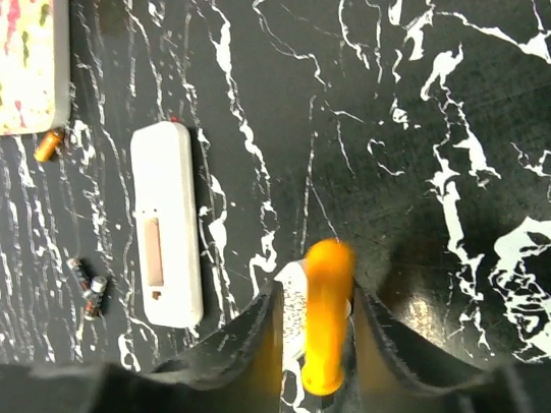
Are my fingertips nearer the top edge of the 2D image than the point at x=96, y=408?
Yes
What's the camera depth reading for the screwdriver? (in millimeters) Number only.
142
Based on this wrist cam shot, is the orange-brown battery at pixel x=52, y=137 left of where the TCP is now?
Yes
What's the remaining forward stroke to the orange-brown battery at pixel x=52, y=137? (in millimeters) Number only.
228
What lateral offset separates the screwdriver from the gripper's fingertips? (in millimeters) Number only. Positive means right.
+5
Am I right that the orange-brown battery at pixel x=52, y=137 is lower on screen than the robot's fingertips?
No
